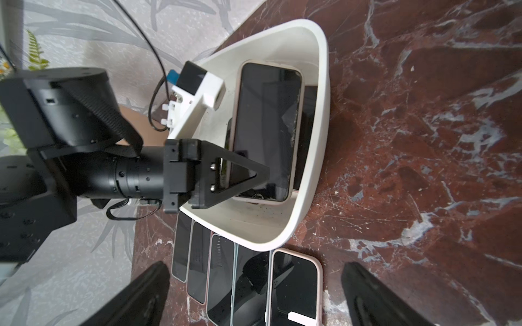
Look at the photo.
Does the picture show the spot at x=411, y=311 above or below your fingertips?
below

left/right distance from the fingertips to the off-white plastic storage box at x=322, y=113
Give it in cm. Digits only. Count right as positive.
6.9

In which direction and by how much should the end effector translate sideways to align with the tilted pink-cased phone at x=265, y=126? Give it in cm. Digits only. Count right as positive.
1.2

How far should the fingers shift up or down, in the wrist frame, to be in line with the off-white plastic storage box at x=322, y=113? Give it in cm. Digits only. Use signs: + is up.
4.6

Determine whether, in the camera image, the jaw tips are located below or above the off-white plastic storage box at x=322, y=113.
below

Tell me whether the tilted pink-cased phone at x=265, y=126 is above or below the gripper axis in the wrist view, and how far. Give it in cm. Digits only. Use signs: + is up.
1.8

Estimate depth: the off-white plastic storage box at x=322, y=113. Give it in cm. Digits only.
19.1

